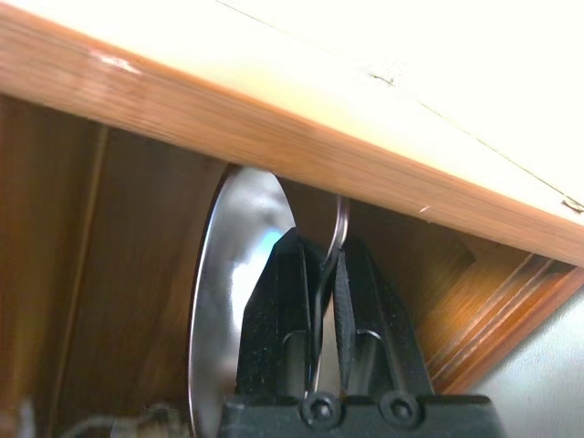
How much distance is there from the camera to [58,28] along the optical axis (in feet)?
0.205

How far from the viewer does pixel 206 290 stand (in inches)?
8.75

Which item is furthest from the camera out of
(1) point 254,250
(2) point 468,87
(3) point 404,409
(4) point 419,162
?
(1) point 254,250

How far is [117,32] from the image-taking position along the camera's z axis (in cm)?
6.9

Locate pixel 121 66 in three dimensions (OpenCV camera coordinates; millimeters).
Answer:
(-31, -29, 67)

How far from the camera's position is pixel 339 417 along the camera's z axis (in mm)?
61

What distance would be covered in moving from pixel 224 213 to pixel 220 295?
0.164 feet

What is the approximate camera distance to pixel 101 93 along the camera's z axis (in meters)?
0.070

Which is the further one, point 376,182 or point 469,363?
point 469,363

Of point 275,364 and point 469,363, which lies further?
point 469,363

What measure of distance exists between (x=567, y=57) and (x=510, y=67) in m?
0.023

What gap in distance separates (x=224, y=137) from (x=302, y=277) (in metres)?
0.037

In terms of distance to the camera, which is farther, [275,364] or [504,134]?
[504,134]

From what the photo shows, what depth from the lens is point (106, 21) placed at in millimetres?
70

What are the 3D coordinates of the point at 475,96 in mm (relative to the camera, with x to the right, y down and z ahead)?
(73, -48, 139)

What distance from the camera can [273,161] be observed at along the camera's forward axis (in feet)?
0.263

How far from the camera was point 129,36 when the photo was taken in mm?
69

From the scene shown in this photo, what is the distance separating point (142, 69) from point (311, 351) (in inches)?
2.59

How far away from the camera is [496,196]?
0.312ft

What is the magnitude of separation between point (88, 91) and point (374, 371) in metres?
0.078

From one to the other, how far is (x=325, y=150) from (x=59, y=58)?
54 mm

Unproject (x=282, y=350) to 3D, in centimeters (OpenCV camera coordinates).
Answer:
(-0.1, 2.6, 7.0)

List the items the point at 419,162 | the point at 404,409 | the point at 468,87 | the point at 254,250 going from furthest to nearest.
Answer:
the point at 254,250 > the point at 468,87 > the point at 419,162 > the point at 404,409
